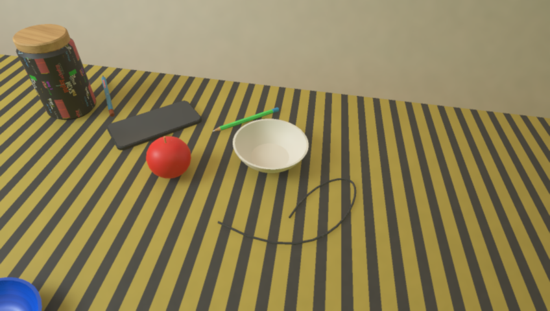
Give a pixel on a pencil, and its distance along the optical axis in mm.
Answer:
(246, 119), 590 mm

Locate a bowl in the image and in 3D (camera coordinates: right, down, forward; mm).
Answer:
[270,145], at (-7, -16, 548)

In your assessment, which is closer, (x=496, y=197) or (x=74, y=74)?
(x=496, y=197)

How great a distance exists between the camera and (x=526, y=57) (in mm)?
852

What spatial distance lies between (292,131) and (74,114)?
1.187 feet

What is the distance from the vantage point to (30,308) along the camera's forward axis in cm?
34.6

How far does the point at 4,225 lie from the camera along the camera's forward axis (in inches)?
16.71

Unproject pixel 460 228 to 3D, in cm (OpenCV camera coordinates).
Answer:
(24.5, 9.7, 45.4)

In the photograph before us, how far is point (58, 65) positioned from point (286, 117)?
0.365 metres

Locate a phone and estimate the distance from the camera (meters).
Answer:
(153, 124), 0.565 meters

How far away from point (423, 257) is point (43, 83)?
59.3 centimetres

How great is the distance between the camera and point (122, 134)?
0.545m

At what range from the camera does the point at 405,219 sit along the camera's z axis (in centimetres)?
45.9

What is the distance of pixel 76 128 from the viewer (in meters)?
0.562

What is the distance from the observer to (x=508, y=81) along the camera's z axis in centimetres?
90.1

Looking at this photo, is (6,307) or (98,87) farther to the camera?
(98,87)

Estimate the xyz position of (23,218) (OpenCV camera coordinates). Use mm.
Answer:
(-319, 79, 434)

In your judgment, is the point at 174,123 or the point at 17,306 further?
the point at 174,123

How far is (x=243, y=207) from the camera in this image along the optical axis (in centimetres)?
46.2

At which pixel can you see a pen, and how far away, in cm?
(107, 96), 61.7 cm

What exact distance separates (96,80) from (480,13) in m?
0.857
